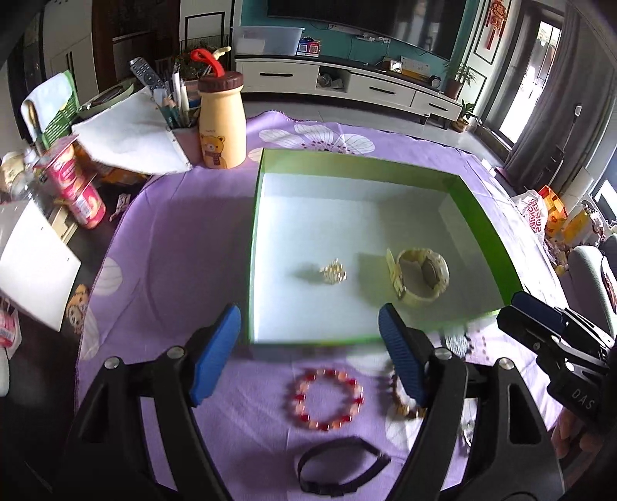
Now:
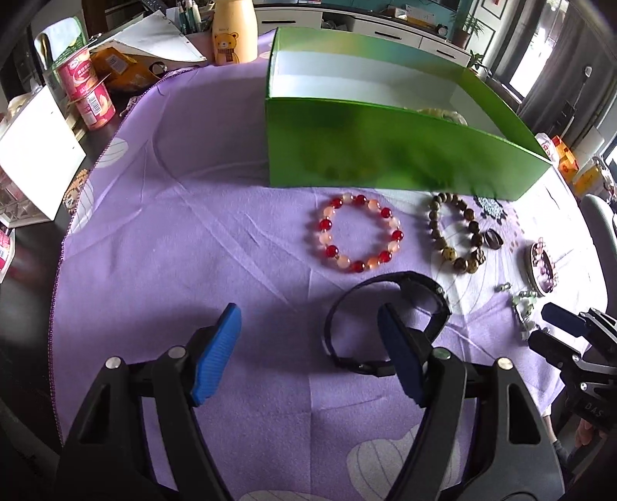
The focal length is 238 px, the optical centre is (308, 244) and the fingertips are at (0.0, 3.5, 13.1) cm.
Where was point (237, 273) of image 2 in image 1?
[234, 430]
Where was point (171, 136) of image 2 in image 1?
[161, 277]
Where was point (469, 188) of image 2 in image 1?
[438, 333]
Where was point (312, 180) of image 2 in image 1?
[291, 356]
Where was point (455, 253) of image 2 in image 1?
[407, 409]
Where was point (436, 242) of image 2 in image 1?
[393, 399]
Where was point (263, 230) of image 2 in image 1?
[252, 399]
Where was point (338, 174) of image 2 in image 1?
[314, 351]
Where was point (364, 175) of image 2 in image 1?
[337, 348]
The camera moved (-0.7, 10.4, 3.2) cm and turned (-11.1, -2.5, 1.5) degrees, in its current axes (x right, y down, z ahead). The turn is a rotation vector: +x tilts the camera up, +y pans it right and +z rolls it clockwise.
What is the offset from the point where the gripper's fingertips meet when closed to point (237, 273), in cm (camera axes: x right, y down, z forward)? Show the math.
In image 1: (234, 430)
Lens distortion: too large to triangulate
Depth by eye: about 13.7 cm
Right of the camera: about -4.3 cm
Down from the camera: about 1.7 cm
From the fingertips = (right, down, depth) - fingertips = (-4.3, 1.7, 13.7) - (0.0, 3.5, 13.1) = (-4.3, -1.8, 0.6) cm
Would the fingertips close on that exact spot? maybe
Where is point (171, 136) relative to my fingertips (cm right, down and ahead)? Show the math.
In image 1: (161, 277)
Lens distortion: too large to triangulate
Depth by eye: about 18.6 cm
Right of the camera: about -13.4 cm
Down from the camera: about -10.5 cm
From the fingertips = (right, down, depth) - fingertips = (-13.4, -10.5, 18.6) - (0.0, 3.5, 13.1) = (-13.4, -14.0, 5.5) cm
Would the fingertips close on that exact spot? no
